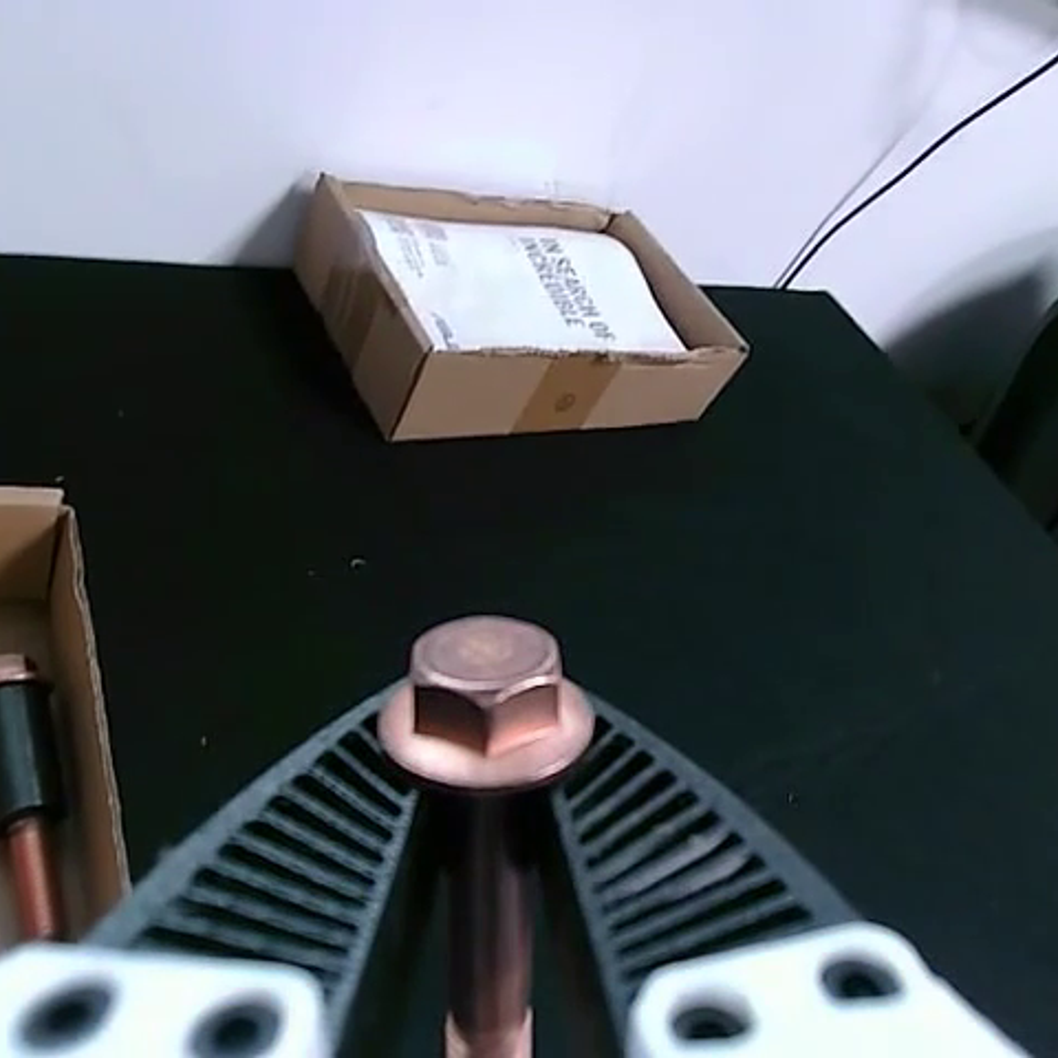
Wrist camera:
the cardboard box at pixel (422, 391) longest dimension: 8 inches
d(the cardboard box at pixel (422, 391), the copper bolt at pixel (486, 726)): 12 inches
